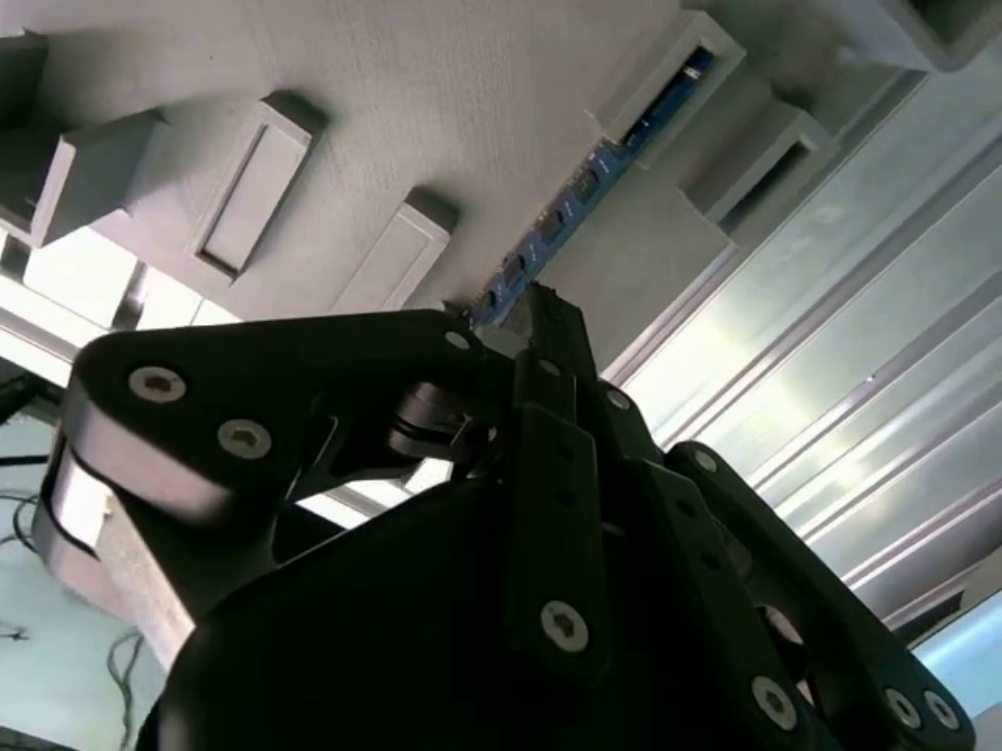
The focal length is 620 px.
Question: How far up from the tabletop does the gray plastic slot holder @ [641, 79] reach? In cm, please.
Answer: 2.7 cm.

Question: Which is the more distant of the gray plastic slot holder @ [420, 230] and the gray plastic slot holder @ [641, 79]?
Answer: The gray plastic slot holder @ [420, 230].

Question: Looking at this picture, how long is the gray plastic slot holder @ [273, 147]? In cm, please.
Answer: 5.8 cm.

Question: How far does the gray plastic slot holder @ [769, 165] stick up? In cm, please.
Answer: 2.7 cm.

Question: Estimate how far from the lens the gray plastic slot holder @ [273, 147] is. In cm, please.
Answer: 17.4 cm.

